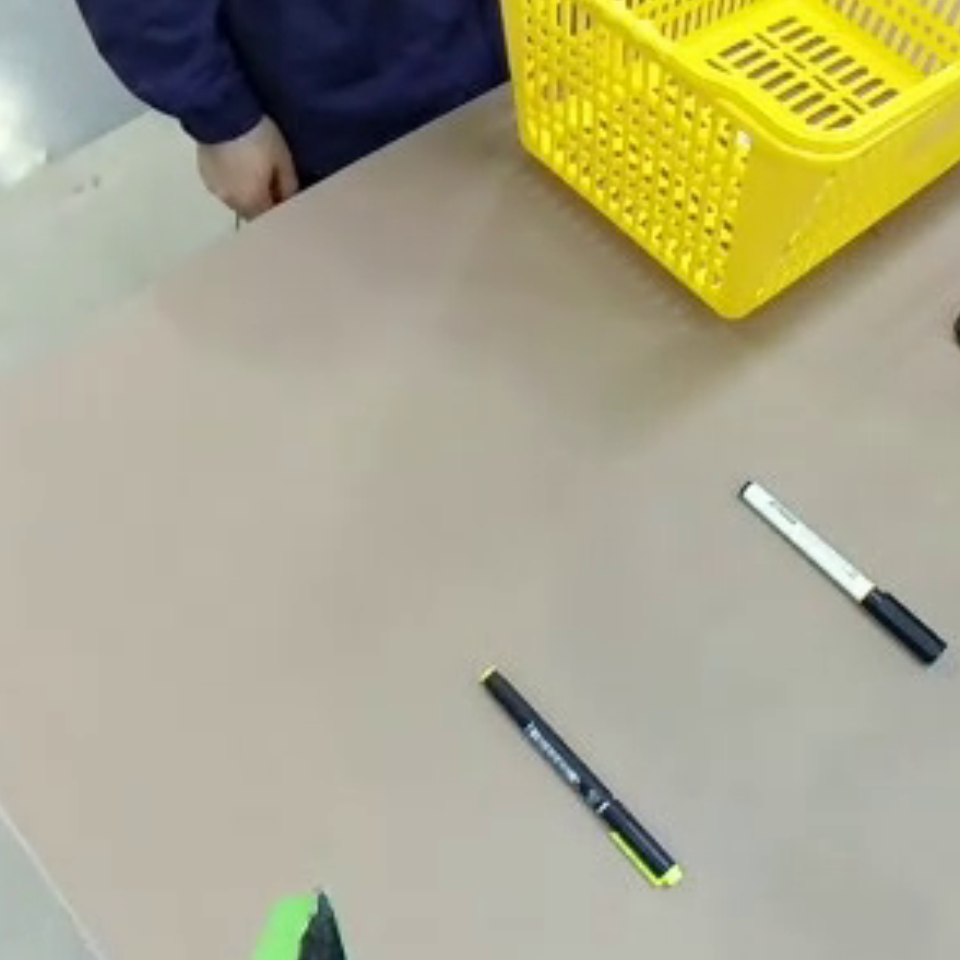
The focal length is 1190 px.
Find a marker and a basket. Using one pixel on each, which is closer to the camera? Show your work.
Marker: at (883, 607), depth: about 60.3 cm
Basket: at (781, 1), depth: about 81.4 cm
Depths: 60.3 < 81.4
Closer to the camera: marker
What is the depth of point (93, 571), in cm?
56.7
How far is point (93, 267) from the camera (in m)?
1.729
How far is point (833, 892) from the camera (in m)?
0.540
